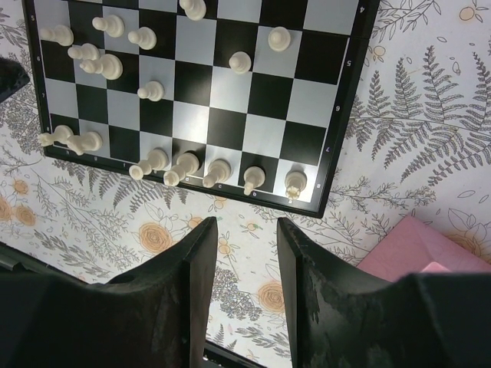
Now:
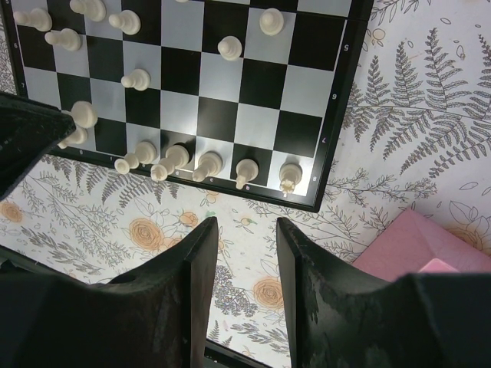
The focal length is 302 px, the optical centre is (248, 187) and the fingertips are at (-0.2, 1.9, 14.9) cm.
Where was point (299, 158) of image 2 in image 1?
[304, 166]
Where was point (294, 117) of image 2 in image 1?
[300, 127]
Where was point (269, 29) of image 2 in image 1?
[277, 46]
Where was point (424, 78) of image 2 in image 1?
[422, 92]
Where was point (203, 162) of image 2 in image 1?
[213, 169]
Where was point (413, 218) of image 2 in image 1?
[414, 224]
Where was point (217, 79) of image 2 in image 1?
[227, 91]
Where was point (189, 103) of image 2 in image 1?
[200, 113]
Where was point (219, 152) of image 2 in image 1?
[228, 159]
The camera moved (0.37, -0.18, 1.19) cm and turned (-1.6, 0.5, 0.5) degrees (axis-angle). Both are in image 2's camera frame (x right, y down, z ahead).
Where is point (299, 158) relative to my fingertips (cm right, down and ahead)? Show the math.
Same point in image 1: (304, 166)
Lens distortion: small
Corrected for the turn = (304, 166) rotated by (1.6, -0.5, -0.5) degrees = (301, 157)
Parallax in x = 301 − 299 = 2 px, too small to triangulate
Estimated depth ≈ 23.4 cm
Right of the camera = (x − centre x) × depth ÷ focal length = (299 − 248) × 23.4 ÷ 302 = 4.0 cm
Down from the camera = (y − centre y) × depth ÷ focal length = (158 − 187) × 23.4 ÷ 302 = -2.2 cm
Offset = (right, down, depth) − fingertips = (4.0, -2.2, 23.4) − (-0.2, 1.9, 14.9) = (4.2, -4.1, 8.5) cm
Is that point where the fingertips would close? no
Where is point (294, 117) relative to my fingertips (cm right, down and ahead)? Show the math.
Same point in image 1: (300, 127)
Lens distortion: small
Corrected for the turn = (300, 127) rotated by (1.6, -0.5, -0.5) degrees = (297, 118)
Parallax in x = 297 − 294 = 3 px, too small to triangulate
Estimated depth ≈ 22.2 cm
Right of the camera = (x − centre x) × depth ÷ focal length = (294 − 248) × 22.2 ÷ 302 = 3.4 cm
Down from the camera = (y − centre y) × depth ÷ focal length = (117 − 187) × 22.2 ÷ 302 = -5.1 cm
Offset = (right, down, depth) − fingertips = (3.4, -5.1, 22.2) − (-0.2, 1.9, 14.9) = (3.6, -7.0, 7.3) cm
Is that point where the fingertips would close? no
